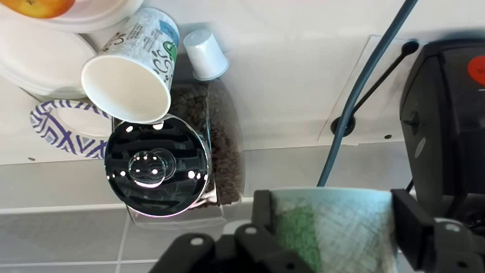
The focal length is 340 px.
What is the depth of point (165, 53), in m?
0.370
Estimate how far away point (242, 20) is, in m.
0.415
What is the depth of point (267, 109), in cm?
56.3
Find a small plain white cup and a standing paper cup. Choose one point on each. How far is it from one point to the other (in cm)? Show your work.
Small plain white cup: at (205, 53), depth: about 41.2 cm
Standing paper cup: at (131, 69), depth: about 34.2 cm
Gap in the image plane: about 7.3 cm
Depth gap = 41.2 - 34.2 = 7.0 cm
Straight-line distance = sqrt(gap in the image plane^2 + depth gap^2) = sqrt(7.3^2 + 7.0^2) = 10.1 cm
